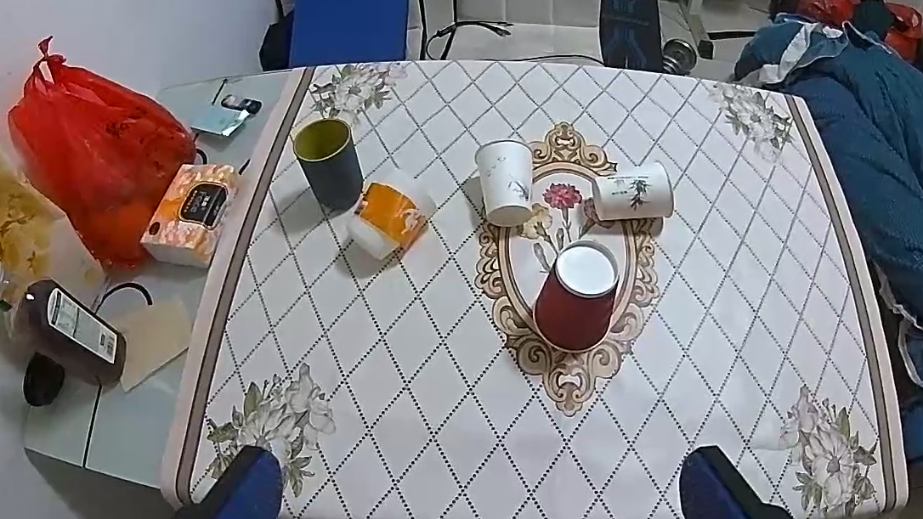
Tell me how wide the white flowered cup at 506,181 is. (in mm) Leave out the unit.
61
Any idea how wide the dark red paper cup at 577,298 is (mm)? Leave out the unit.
76
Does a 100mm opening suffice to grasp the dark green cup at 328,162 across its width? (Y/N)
Y
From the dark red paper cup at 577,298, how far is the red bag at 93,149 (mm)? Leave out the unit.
651
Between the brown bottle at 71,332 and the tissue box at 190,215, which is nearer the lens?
brown bottle
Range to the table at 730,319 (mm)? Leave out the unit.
577
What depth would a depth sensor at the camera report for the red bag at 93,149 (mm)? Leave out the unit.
541
